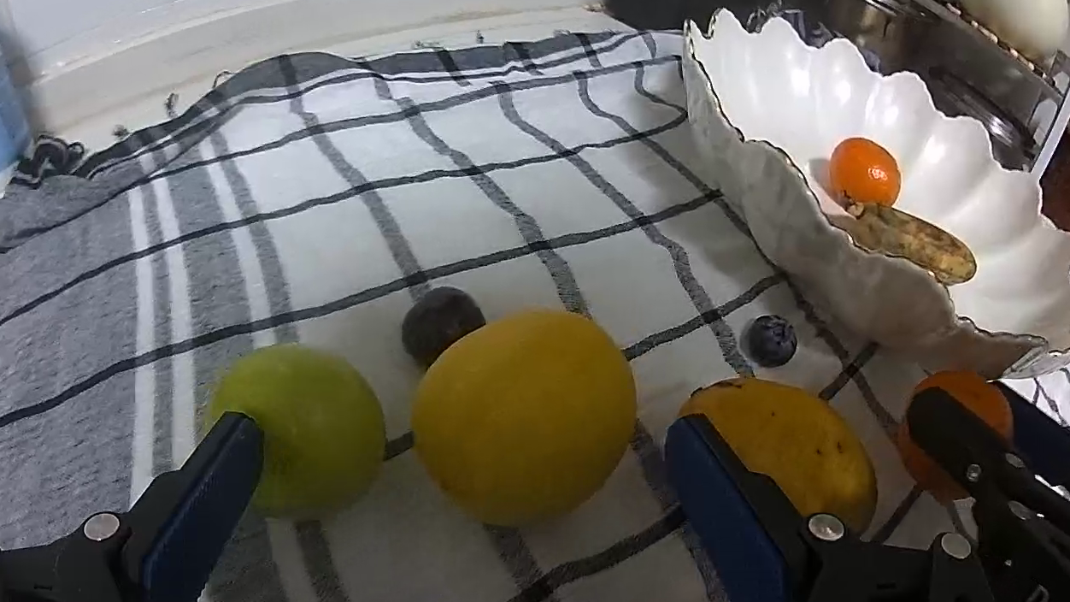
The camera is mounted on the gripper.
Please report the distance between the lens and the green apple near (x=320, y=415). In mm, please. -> 117 mm
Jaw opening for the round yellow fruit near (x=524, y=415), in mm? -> 56 mm
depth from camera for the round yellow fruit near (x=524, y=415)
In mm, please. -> 115 mm
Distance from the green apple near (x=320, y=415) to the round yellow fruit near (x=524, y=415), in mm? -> 47 mm
